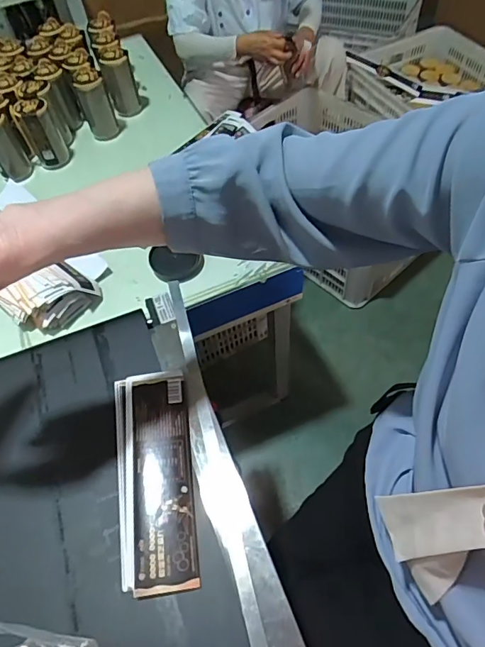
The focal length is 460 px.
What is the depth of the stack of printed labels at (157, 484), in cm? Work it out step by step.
Edges: (145, 374), (162, 596)
Real size ≈ 25.2 cm
Size in pixels = √((162 − 145)² + (596 − 374)²) = 223 px
Depth = focal length × real size / size in pixels = 460 × 25.2 / 223 = 52.0 cm
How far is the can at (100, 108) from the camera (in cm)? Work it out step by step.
Edges: (80, 67), (111, 139)
Real size ≈ 17.8 cm
Size in pixels = √((111 − 80)² + (139 − 67)²) = 78 px
Depth = focal length × real size / size in pixels = 460 × 17.8 / 78 = 105.0 cm
